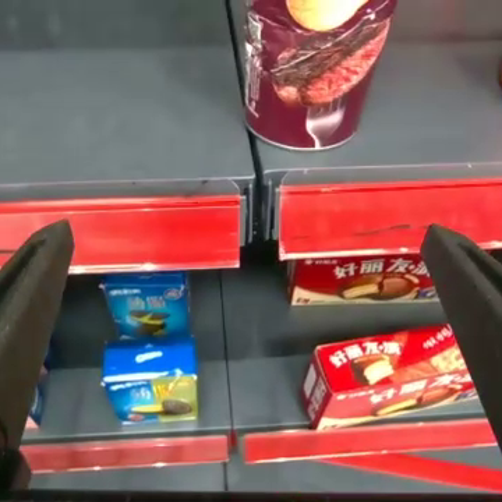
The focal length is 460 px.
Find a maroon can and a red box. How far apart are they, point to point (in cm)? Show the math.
Maroon can: pixel (314, 39), depth ≈ 19.4 cm
Red box: pixel (385, 375), depth ≈ 46.1 cm
Difference across the image ≈ 25.3 cm
Depth difference = 46.1 − 19.4 = 26.7 cm
Straight-line distance = √(difference across the image² + depth difference²) = √(25.3² + 26.7²) = 36.8 cm
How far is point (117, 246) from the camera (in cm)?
24.0
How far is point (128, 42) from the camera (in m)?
0.315
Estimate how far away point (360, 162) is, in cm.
23.1
